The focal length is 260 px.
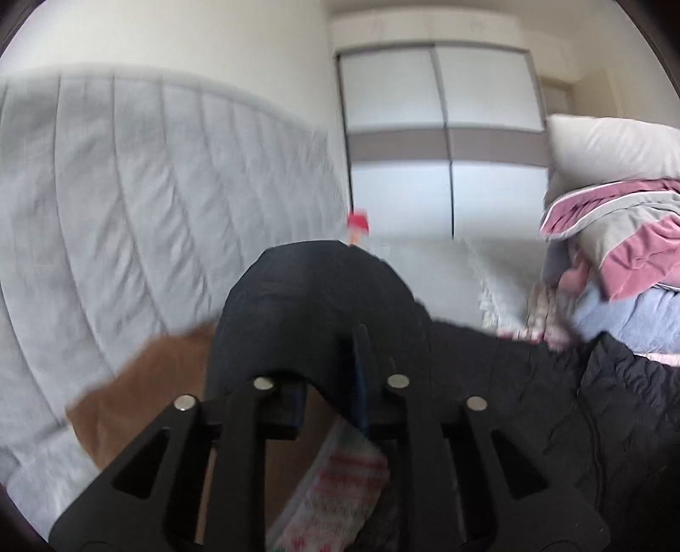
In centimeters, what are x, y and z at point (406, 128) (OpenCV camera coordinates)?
(63.8, -116.8, 186.3)

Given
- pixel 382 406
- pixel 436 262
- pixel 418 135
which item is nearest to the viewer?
pixel 382 406

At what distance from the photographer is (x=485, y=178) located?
1693 mm

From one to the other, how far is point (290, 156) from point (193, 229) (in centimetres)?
58.7

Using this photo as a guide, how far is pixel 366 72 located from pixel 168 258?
2.302m

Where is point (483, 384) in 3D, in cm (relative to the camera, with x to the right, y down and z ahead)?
(20.4, 15.1, 28.0)

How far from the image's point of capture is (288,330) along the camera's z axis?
10.8 cm

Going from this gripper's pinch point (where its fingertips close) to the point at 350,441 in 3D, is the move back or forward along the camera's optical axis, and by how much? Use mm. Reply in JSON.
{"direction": "forward", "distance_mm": 137}

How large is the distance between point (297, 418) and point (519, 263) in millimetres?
1072

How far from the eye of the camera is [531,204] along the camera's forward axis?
1585 mm

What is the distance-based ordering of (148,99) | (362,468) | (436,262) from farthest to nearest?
1. (436,262)
2. (148,99)
3. (362,468)

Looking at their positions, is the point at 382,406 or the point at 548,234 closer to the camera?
the point at 382,406

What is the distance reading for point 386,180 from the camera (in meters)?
2.051

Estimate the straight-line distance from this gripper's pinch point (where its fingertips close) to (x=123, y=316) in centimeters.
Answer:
39.0

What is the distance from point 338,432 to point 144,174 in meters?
0.550

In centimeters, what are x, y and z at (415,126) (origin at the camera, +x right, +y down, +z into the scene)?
(70.3, -117.9, 183.7)

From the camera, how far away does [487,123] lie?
1596 mm

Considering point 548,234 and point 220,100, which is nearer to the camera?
point 548,234

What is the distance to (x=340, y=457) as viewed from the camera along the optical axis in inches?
9.65

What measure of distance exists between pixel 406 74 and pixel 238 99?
1801mm

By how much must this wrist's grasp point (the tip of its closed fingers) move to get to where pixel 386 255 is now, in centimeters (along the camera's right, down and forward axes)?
(24.3, -9.6, 95.6)

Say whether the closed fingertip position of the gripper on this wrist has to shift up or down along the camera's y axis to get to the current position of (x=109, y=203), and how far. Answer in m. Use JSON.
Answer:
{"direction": "up", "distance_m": 0.150}

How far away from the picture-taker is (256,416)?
0.063 m

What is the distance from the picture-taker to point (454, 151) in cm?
173.6

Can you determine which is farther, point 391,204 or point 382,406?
point 391,204

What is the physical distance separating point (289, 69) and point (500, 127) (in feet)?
5.468

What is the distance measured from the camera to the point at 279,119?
907 mm
